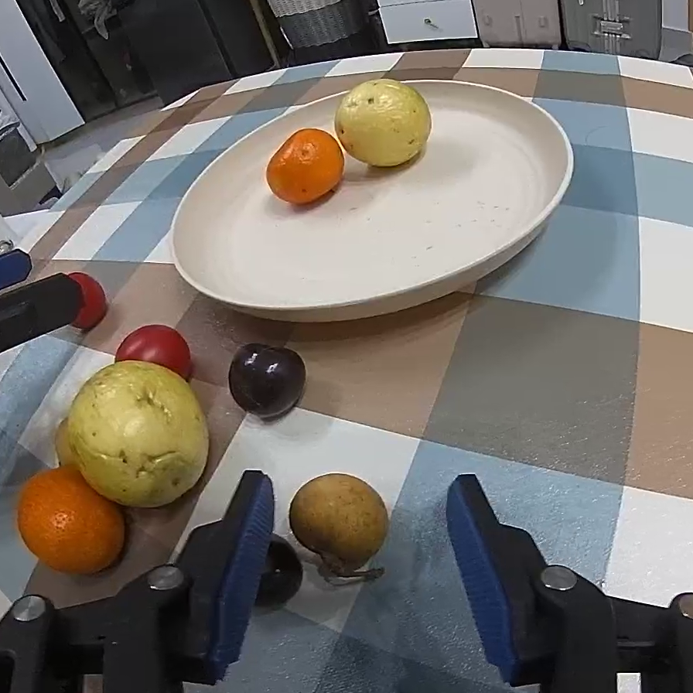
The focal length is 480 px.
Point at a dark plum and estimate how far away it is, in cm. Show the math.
Pixel: (267, 380)
Opposite edges: (227, 377), (304, 388)
Span in pixels = sqrt((304 - 227)**2 + (388 - 377)**2) = 78 px
Real span ~ 2.8 cm
Depth = focal length * real span / span in pixels = 480 * 2.8 / 78 = 17.2 cm
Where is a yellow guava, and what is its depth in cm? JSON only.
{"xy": [139, 434], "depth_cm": 13.5}
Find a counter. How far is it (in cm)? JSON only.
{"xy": [684, 394], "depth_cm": 13.7}
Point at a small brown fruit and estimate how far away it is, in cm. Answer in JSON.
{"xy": [337, 518], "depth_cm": 12.1}
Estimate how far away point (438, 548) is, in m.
0.134
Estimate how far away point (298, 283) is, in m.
0.213
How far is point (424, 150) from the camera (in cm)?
25.3
